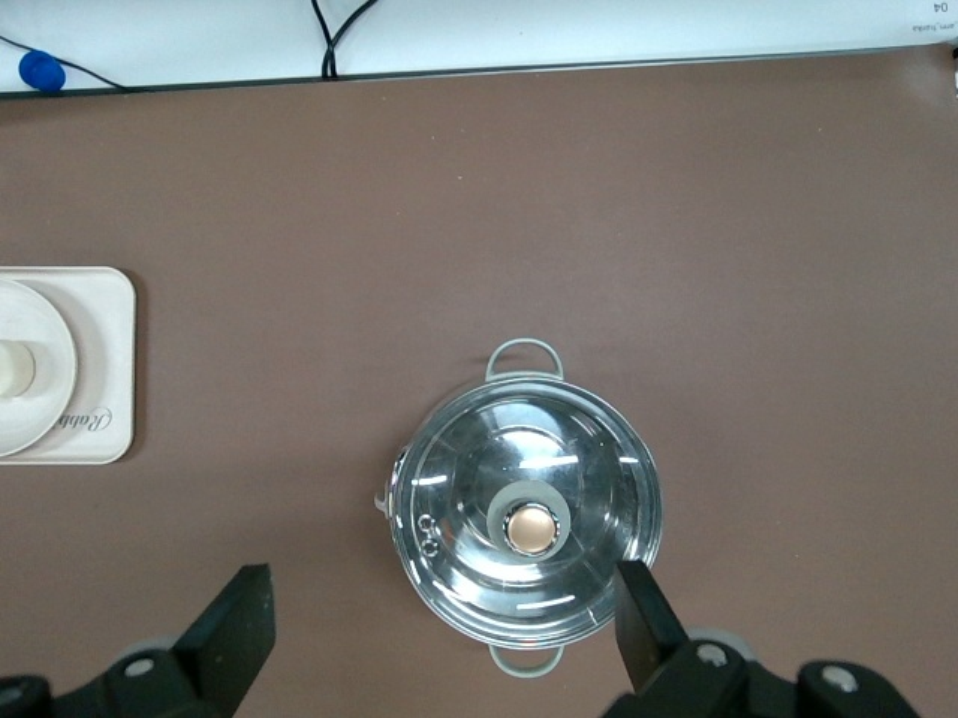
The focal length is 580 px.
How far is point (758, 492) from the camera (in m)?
0.649
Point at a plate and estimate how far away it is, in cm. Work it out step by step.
Location: (32, 322)
Endpoints: (38, 293), (38, 439)
Apparent size = 439 - 293 = 146 px
True size ≈ 16.4 cm
Depth = focal length * true size / apparent size = 580 * 16.4 / 146 = 65.2 cm
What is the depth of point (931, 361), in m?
0.654
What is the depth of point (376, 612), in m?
0.645
